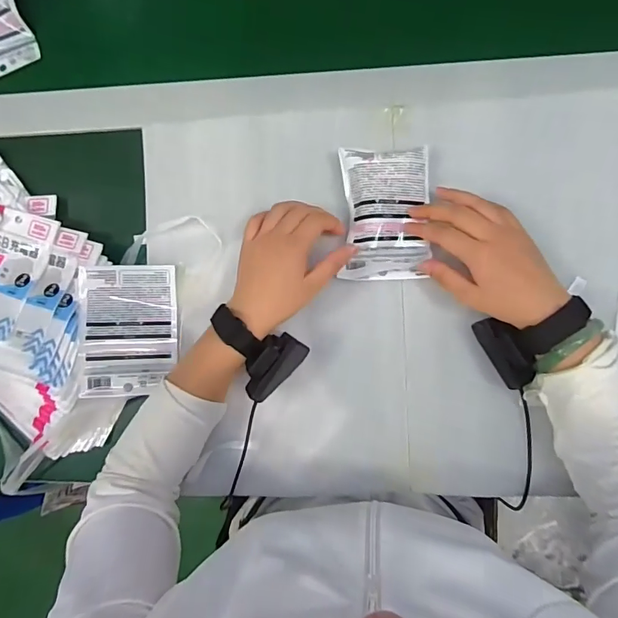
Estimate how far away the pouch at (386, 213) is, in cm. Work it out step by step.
Edges: (384, 152), (384, 279)
Actual size ≈ 13.0 cm
Size in pixels = 279 - 152 = 127 px
Focal length ≈ 440 px
Depth = focal length · actual size / size in pixels = 440 · 13.0 / 127 = 45.0 cm
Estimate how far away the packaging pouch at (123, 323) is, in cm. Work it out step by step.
Edges: (128, 265), (128, 396)
Actual size ≈ 14.0 cm
Size in pixels = 396 - 265 = 131 px
Depth = focal length · actual size / size in pixels = 440 · 14.0 / 131 = 47.0 cm
